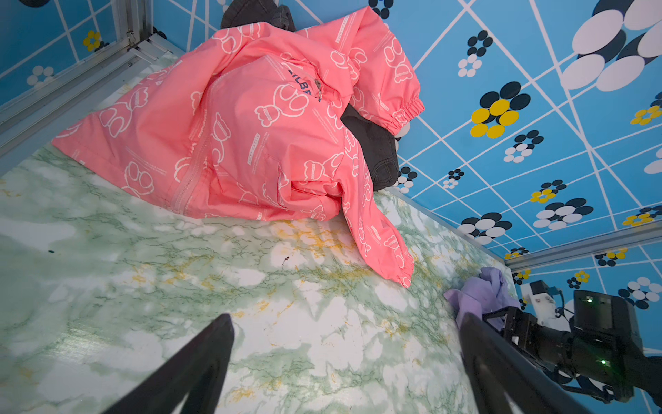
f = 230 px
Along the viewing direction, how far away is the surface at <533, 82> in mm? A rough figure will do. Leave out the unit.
413

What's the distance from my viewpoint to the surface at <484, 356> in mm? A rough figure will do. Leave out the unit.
79

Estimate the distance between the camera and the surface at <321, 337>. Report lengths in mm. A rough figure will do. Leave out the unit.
361

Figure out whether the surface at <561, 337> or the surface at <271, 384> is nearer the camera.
surface at <271, 384>

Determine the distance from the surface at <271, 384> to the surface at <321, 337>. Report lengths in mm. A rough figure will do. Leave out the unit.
88

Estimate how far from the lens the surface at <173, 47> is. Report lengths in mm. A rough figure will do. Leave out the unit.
438

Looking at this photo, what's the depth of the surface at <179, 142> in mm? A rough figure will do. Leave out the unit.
305

